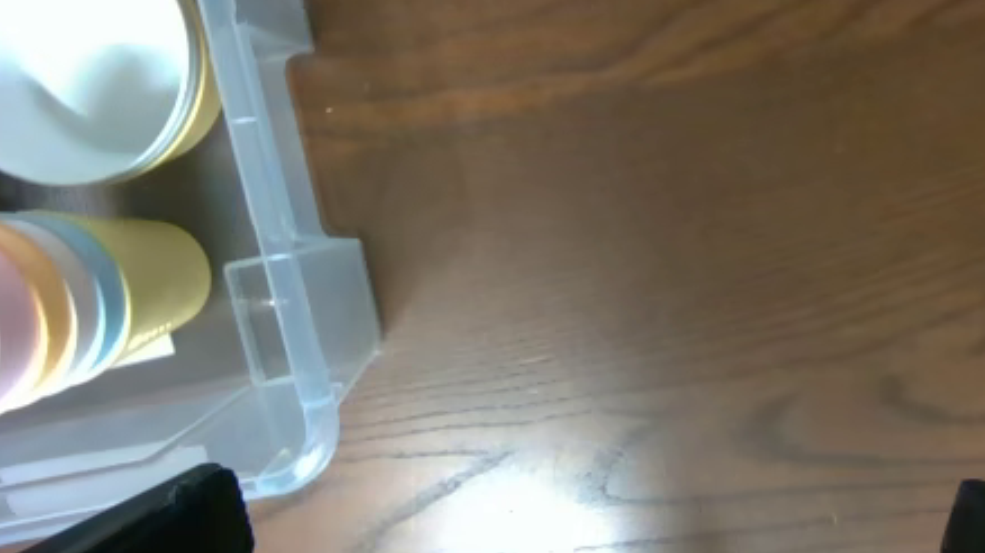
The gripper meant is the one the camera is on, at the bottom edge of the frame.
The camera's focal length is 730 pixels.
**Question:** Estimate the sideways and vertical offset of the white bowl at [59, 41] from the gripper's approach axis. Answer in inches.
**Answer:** 9.9 in left; 1.0 in up.

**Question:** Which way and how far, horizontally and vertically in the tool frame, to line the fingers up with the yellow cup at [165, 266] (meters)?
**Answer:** 0.204 m left; 0.074 m down.

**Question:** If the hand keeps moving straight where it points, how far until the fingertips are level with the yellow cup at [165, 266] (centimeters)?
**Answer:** 24.5 cm.

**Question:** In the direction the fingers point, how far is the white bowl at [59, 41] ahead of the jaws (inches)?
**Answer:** 11.2 in.

